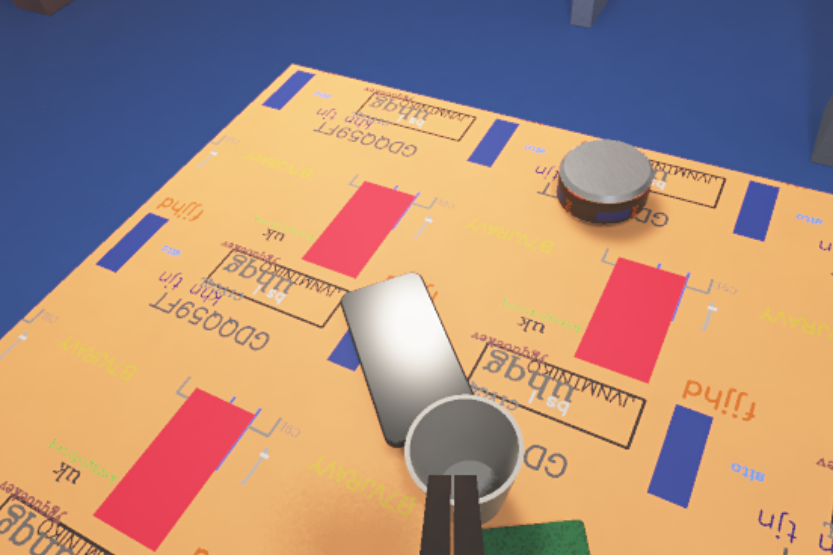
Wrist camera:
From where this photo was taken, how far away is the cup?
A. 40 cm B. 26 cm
A

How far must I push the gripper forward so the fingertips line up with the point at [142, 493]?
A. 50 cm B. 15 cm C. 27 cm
C

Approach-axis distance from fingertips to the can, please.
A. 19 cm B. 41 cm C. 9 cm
B

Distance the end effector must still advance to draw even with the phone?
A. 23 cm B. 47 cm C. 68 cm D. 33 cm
D

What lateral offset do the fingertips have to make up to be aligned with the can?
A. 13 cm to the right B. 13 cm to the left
A

